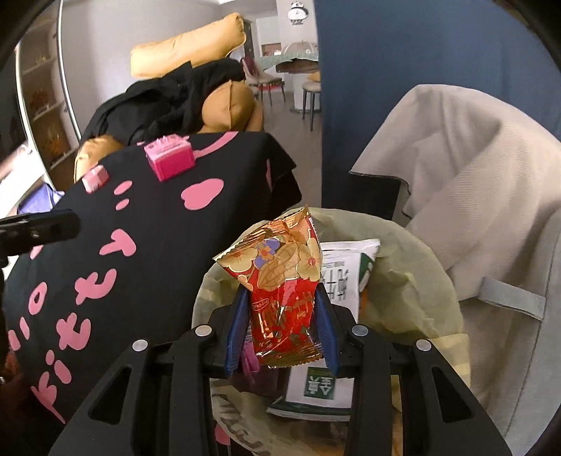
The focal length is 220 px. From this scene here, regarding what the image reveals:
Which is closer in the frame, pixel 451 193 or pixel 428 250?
pixel 451 193

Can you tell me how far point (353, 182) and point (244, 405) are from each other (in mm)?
418

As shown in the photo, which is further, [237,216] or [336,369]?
[237,216]

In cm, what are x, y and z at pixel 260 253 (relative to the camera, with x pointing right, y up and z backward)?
(-1.1, -0.9, -11.3)

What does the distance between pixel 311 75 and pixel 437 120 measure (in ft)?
7.072

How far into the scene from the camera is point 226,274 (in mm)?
178

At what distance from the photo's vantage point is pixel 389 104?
0.943ft

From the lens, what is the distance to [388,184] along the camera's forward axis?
393 mm

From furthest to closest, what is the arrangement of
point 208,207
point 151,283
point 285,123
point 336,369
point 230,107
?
point 285,123, point 230,107, point 208,207, point 151,283, point 336,369

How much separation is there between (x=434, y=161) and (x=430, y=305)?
0.510ft

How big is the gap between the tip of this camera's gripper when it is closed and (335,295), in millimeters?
65

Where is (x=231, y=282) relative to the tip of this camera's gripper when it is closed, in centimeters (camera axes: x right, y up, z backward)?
(-4.3, -0.3, -4.9)

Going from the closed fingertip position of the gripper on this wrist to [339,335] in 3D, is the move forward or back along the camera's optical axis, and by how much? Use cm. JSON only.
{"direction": "back", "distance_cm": 5.3}

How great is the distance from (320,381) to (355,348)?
94 millimetres

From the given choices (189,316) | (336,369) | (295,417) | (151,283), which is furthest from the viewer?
(151,283)

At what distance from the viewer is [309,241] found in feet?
0.384

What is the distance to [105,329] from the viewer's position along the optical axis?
0.471 feet

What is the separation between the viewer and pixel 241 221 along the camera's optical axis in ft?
0.882

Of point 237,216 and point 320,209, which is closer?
point 320,209

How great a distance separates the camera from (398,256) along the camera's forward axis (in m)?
0.180

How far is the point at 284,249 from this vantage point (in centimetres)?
11.4

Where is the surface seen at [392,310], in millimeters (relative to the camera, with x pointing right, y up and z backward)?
(100, -67, -169)

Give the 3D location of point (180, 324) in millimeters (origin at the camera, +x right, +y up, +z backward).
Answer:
(-84, -74, -157)

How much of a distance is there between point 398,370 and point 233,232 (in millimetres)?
217

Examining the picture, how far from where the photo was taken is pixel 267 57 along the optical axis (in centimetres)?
183.8

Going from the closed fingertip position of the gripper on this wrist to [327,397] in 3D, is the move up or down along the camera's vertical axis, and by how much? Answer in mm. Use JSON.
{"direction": "down", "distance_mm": 82}

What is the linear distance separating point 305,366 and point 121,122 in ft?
2.680
